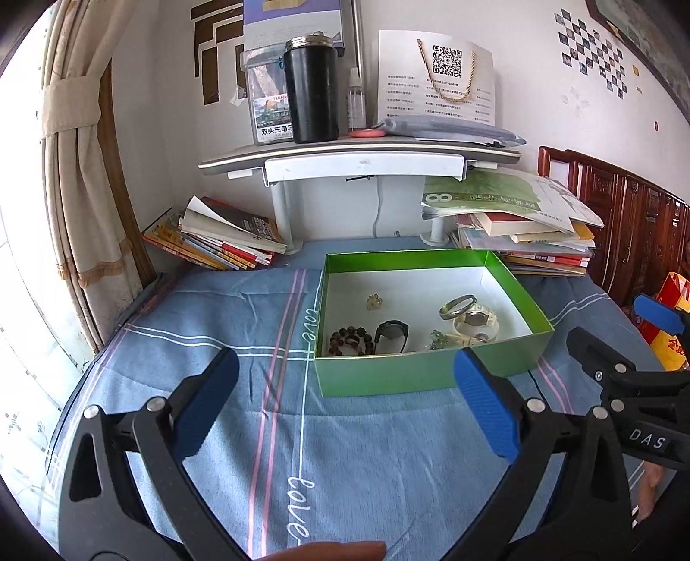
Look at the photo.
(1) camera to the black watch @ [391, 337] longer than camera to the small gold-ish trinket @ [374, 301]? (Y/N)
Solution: N.
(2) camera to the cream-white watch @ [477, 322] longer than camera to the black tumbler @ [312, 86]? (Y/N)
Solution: Y.
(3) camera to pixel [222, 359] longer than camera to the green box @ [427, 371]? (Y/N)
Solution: N.
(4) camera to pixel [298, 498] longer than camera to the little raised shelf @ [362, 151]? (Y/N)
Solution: N.
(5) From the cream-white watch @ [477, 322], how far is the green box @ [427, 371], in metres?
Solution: Around 0.137 m, point to point.
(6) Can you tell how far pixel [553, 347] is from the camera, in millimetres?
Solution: The camera is 288 mm from pixel [553, 347].
